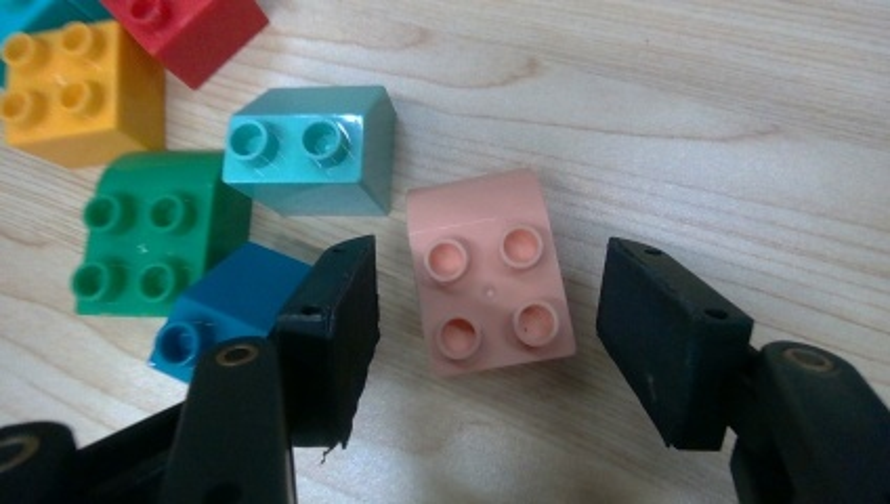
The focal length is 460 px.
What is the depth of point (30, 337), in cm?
12.9
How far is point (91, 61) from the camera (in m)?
0.120
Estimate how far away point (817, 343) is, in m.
0.109
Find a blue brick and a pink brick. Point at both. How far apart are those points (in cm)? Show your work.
Blue brick: pixel (227, 309), depth ≈ 9.6 cm
Pink brick: pixel (483, 253), depth ≈ 10.1 cm
Difference in the image plane ≈ 5.6 cm
Depth difference = 10.1 - 9.6 = 0.5 cm
Total distance = √(difference in the image plane² + depth difference²) = √(5.6² + 0.5²) = 5.6 cm
